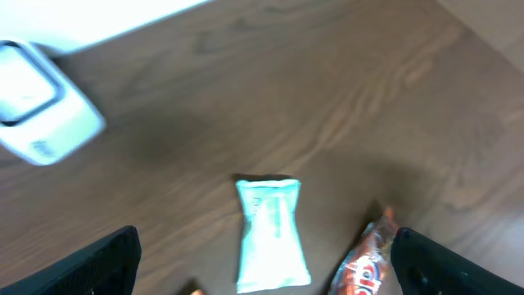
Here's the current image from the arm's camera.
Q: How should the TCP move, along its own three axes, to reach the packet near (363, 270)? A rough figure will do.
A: right: 0.12 m, down: 0.21 m, forward: 0.16 m
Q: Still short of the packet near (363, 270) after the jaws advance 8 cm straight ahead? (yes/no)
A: yes
